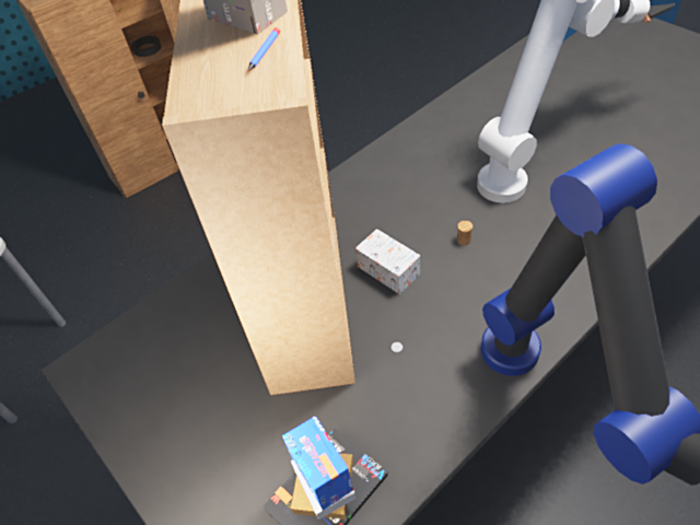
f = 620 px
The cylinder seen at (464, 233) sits 140 cm from the camera.
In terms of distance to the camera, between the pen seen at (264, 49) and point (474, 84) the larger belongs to point (474, 84).
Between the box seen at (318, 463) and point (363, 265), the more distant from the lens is point (363, 265).
